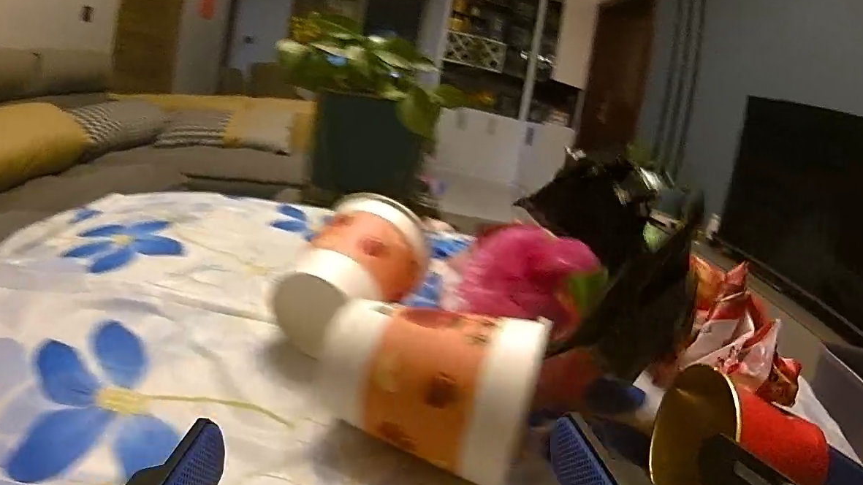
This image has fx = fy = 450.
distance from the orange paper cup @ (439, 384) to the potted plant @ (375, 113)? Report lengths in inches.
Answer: 20.1
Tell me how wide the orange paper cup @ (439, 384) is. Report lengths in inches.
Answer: 2.2
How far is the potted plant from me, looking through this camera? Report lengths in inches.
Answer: 22.5
